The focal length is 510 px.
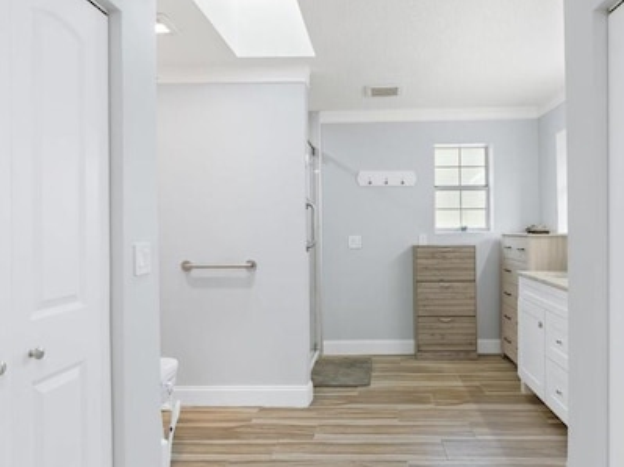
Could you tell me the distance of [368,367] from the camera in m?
4.50

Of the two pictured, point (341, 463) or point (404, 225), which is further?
point (404, 225)

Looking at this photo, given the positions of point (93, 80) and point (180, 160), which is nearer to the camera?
point (93, 80)

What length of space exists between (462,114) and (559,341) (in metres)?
2.68

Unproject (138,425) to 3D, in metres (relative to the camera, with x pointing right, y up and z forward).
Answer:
(-0.66, -0.74, 2.03)

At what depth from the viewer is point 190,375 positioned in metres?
3.70

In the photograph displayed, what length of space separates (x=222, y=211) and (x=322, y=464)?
71.4 inches

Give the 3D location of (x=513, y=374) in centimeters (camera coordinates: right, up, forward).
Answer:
(172, -120, 417)

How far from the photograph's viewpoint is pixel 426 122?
4.95 metres

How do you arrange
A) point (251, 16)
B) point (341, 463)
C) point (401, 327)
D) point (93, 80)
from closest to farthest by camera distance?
point (93, 80)
point (341, 463)
point (251, 16)
point (401, 327)

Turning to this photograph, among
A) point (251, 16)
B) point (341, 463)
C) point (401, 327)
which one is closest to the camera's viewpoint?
point (341, 463)

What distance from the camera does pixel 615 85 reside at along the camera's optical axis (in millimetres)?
1638

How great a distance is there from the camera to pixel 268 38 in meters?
3.30

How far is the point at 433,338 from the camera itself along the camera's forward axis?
4.69 meters

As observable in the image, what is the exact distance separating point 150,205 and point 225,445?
160 cm

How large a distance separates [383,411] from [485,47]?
98.2 inches

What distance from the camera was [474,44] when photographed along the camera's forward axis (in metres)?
3.04

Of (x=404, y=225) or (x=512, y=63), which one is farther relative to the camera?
(x=404, y=225)

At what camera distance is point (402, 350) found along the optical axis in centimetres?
497

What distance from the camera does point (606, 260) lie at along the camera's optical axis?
66.7 inches

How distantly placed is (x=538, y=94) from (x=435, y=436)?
9.90 feet

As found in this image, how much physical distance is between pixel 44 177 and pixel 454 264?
12.3 feet

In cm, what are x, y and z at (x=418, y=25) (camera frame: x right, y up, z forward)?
(59, 115, 275)
